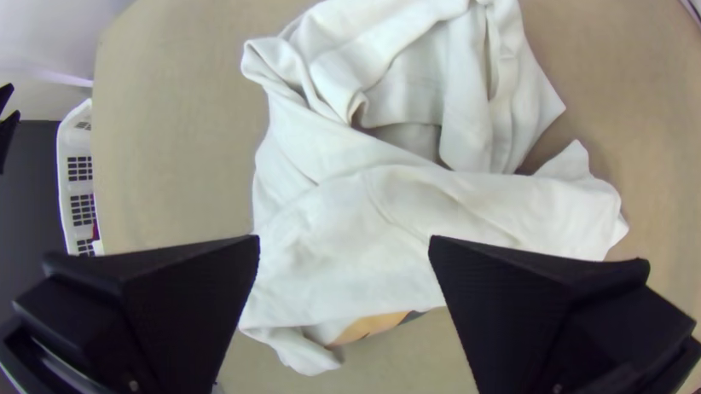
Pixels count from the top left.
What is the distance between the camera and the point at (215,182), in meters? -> 0.299 m
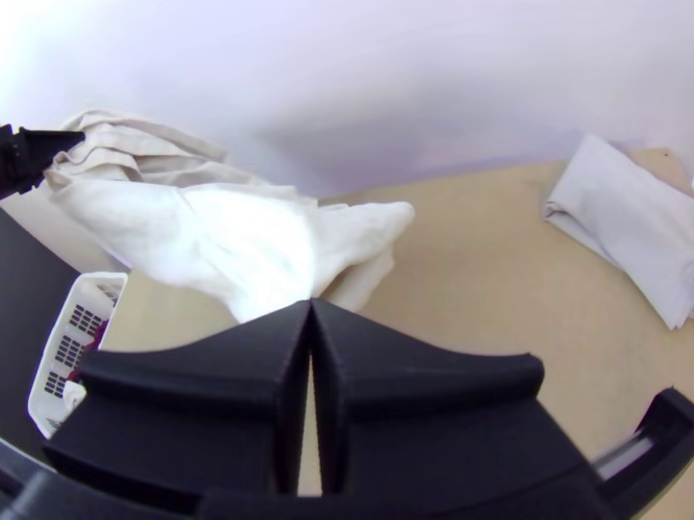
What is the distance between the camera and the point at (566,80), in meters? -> 0.393 m
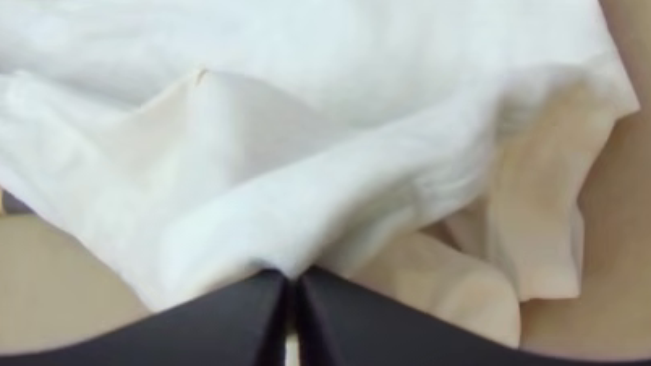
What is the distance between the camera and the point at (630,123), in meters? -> 0.228 m
